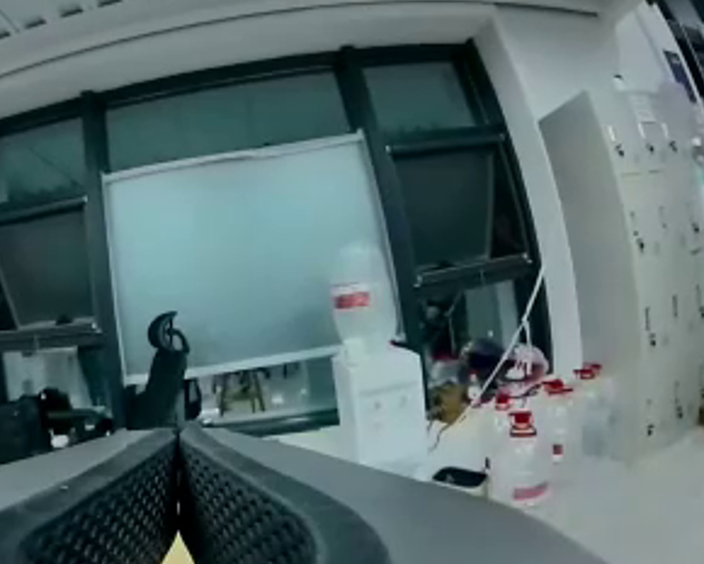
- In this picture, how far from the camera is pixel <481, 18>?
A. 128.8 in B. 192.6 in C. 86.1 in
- C. 86.1 in
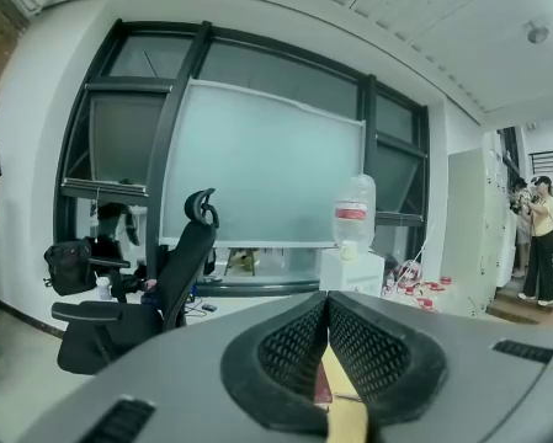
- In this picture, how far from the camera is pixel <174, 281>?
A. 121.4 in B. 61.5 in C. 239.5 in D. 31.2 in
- D. 31.2 in
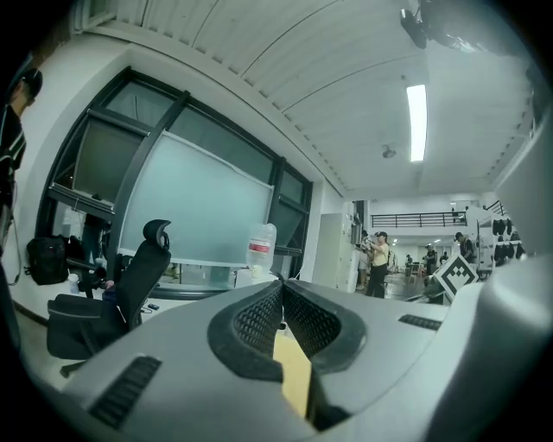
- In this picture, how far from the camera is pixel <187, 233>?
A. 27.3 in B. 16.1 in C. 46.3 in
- C. 46.3 in
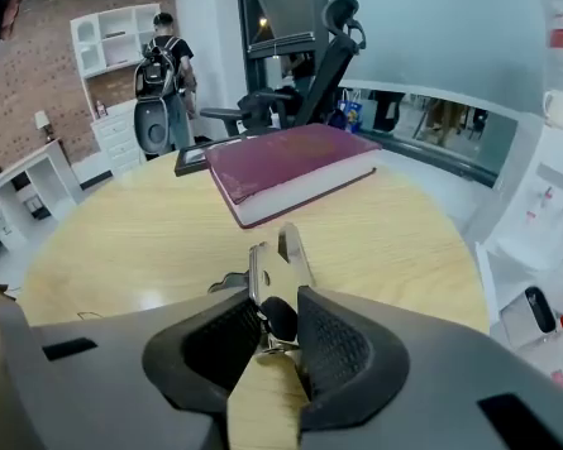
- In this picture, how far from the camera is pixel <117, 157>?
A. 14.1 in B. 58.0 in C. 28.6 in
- B. 58.0 in
